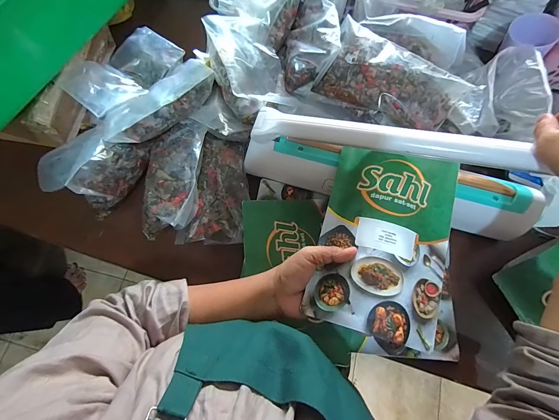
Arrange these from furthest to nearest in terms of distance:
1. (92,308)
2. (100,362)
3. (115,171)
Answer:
(115,171) > (92,308) > (100,362)

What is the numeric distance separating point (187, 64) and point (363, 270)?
15.93 inches

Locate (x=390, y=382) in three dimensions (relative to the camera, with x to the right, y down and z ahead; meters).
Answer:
(0.389, 0.604, 1.047)

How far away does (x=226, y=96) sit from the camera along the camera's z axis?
442mm

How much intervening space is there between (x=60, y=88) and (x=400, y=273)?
1.729 ft

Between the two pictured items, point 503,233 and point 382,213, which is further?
point 503,233

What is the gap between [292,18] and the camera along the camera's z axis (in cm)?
46.5

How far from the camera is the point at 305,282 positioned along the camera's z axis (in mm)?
342

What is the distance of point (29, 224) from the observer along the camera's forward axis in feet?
1.436

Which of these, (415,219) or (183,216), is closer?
(415,219)

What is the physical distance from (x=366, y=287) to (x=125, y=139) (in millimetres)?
371

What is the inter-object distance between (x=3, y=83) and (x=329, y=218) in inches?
18.24

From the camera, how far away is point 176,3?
0.647m

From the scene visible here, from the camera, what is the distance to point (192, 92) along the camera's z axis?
0.455m

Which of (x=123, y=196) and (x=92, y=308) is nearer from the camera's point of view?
(x=92, y=308)

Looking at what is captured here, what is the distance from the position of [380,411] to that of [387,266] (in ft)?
3.125

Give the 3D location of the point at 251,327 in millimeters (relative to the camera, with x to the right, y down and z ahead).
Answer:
(-31, 129, 329)

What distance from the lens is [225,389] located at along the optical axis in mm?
259

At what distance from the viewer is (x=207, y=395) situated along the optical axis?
247 millimetres

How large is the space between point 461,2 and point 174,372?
661 millimetres

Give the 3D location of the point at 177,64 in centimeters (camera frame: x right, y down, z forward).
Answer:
(-17.0, -24.3, 49.9)

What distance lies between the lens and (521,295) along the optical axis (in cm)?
39.2

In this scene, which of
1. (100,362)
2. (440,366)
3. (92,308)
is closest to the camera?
(100,362)
